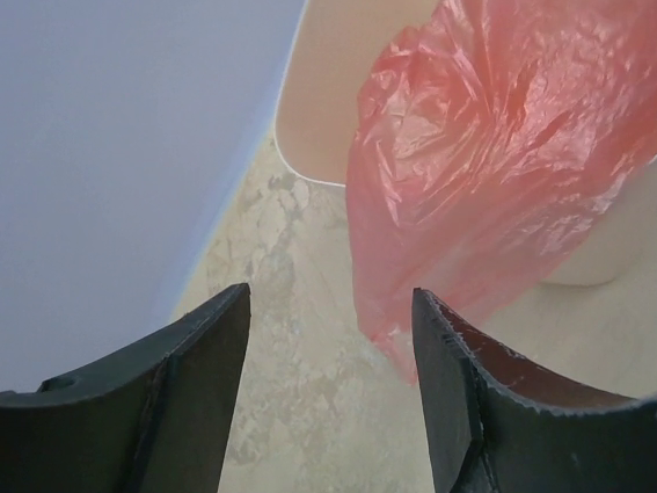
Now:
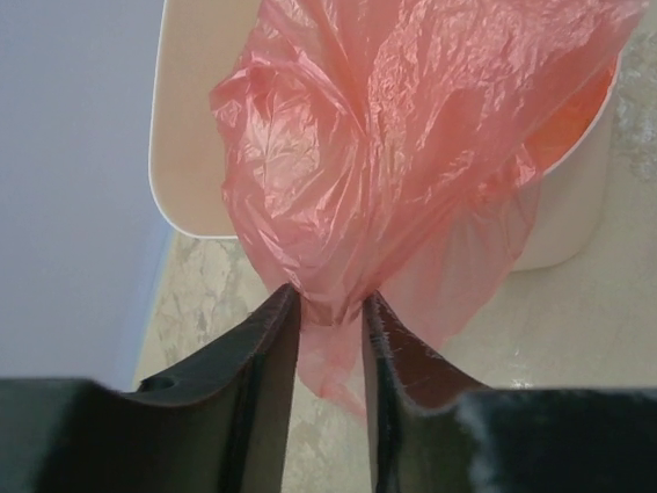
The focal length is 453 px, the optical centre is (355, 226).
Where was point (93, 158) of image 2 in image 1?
[187, 101]
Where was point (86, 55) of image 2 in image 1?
[203, 8]
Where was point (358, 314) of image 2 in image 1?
moved
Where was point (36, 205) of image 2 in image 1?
[132, 132]
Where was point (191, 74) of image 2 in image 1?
[321, 46]
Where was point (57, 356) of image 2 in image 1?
[117, 269]
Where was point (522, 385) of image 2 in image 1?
hidden
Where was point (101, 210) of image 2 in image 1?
[182, 149]
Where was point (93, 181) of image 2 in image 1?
[182, 121]
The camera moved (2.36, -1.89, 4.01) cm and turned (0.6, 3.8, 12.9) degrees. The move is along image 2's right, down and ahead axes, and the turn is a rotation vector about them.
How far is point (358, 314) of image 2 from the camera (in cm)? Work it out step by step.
Same point in image 1: it moved, so can't triangulate
Depth ~ 13.5 cm
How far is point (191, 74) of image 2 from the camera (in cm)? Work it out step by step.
Same point in image 1: (321, 46)
Lens distortion: small
With the camera's turn undone = (321, 46) rotated by (-0.6, -3.8, -12.9) degrees = (252, 65)
Disparity in x = 252 - 191 = 61 px
Pixels from centre = 252 - 355 = -103 px
Depth = (focal length * move right - pixels from centre * move ahead) / disparity = (453 * 2.36 - (-103) * 4.01) / 61 = (1069.08 - (-413.03)) / 61 = 1482.11 / 61 = 24.3 cm
